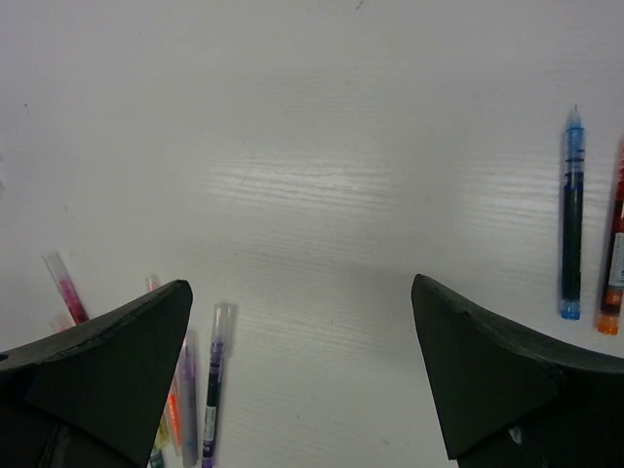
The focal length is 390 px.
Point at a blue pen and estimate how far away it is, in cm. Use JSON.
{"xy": [575, 134], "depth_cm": 21.4}
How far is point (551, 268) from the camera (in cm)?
22.4
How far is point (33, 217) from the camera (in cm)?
37.0
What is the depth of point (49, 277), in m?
0.368
